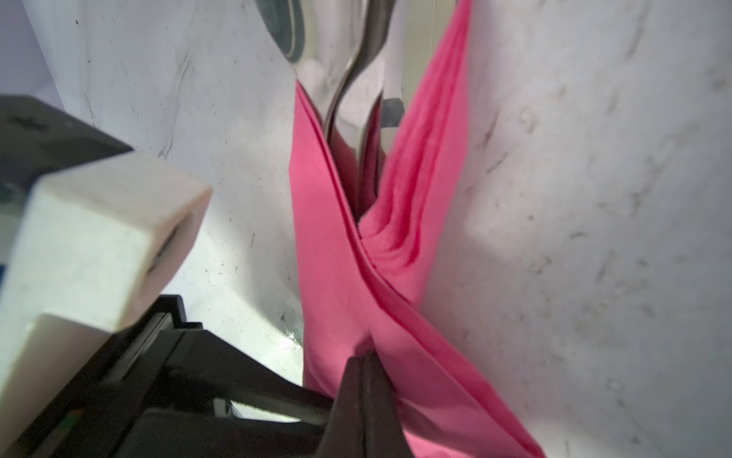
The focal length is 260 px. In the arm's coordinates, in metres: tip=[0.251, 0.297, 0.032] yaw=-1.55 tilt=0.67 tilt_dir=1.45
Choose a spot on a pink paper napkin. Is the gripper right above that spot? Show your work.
Pink paper napkin: at (364, 268)
Going straight down, the gripper lands at: (383, 339)
Offset right in the image: about 0.002 m
Offset up in the image: about 0.040 m
Image right, in the arm's axes = (cos(yaw), sin(yaw)) = (cos(-1.55), sin(-1.55)) = (0.021, -1.000)
Image up, in the arm's axes = (-sin(yaw), cos(yaw)) = (1.000, 0.021)
Move = offset right * image right + offset up * image up = 0.002 * (0.021, -1.000) + 0.040 * (1.000, 0.021) = (0.040, -0.001) m
Goal = tip + move = (0.251, 0.297) + (0.040, -0.001) = (0.291, 0.296) m
Length of the move = sqrt(0.040^2 + (-0.001)^2) = 0.040 m
Lined up (within 0.02 m)? 0.040 >= 0.02, so no
